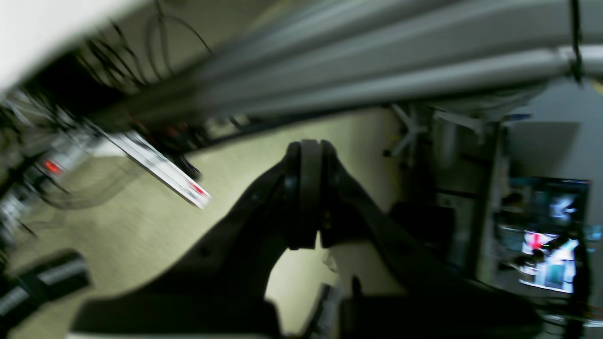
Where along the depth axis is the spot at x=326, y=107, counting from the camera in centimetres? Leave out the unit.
21.3
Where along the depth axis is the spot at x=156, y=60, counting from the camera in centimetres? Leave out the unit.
81.8
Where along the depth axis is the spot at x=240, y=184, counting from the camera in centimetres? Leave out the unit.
111.4
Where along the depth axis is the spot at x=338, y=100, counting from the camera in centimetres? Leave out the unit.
20.3
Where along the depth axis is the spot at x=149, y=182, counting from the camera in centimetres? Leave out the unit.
84.9
